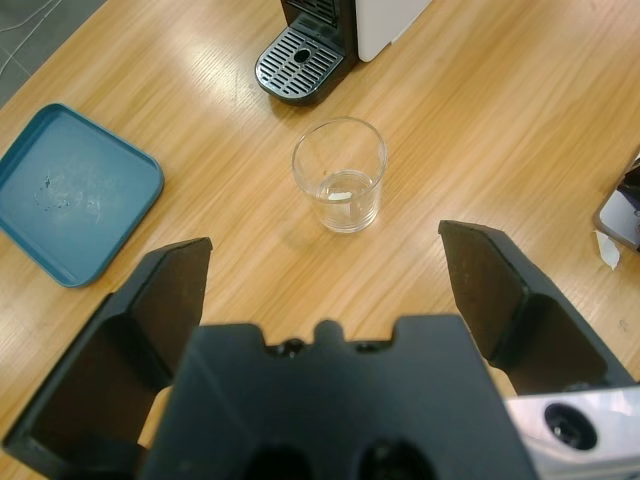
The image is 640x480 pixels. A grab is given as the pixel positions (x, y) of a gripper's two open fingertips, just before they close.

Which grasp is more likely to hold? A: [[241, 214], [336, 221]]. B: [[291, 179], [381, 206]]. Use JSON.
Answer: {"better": "B", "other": "finger_hits_object"}

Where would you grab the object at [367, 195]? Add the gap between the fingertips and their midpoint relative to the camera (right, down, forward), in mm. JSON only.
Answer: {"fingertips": [[289, 179], [394, 159]], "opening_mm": 90, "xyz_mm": [12, -76, 252]}

